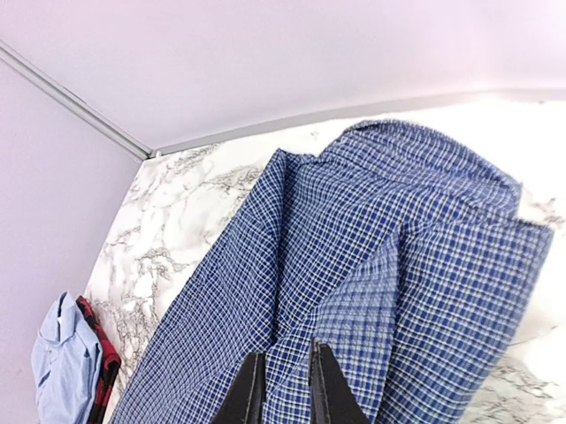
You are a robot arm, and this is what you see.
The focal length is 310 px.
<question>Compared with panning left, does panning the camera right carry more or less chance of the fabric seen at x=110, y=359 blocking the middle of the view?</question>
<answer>less</answer>
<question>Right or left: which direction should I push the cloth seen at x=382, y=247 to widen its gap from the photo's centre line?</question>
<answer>right</answer>
